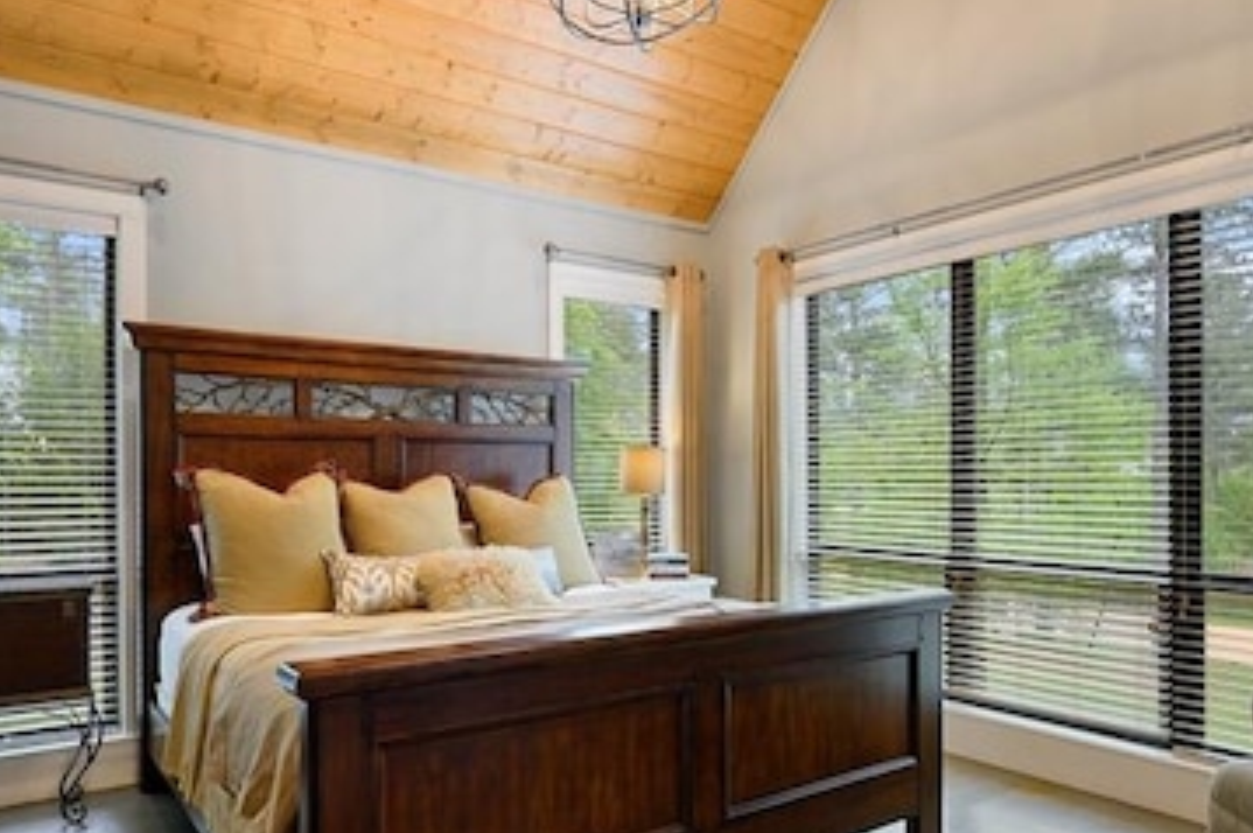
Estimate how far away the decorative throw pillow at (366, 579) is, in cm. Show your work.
Endpoints: (327, 580), (418, 581)
Real size ≈ 33.4 cm
Apparent size = √((418 - 327)² + (581 - 580)²) = 91 px
Focal length ≈ 940 px
Distance = focal length · real size / apparent size = 940 · 33.4 / 91 = 345.0 cm
